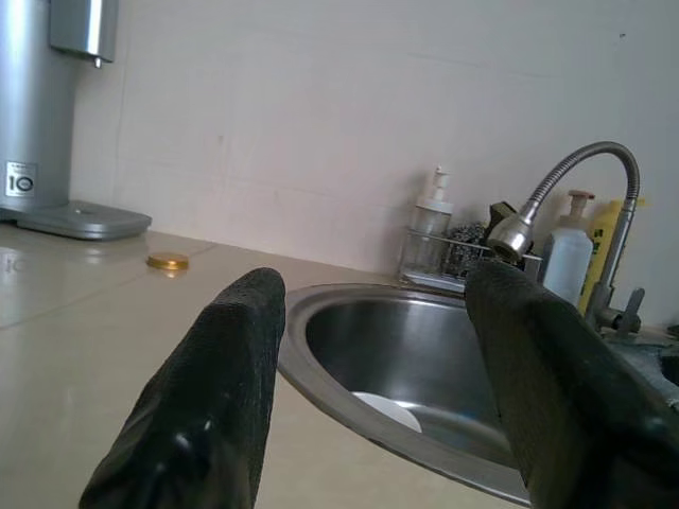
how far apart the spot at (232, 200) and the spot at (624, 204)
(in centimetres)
58.8 centimetres
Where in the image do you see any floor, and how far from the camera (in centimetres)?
can't see any floor
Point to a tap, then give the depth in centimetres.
(573, 158), 51.1 centimetres
